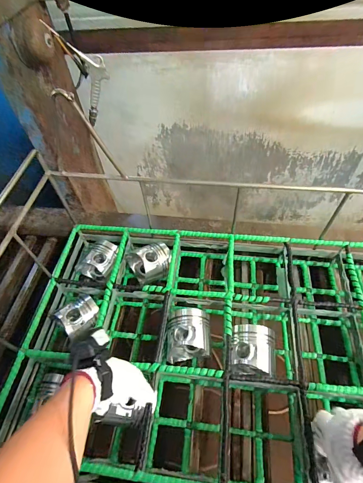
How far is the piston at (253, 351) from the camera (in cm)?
56.6
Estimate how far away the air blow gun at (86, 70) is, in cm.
71.6
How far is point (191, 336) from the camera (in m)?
0.547
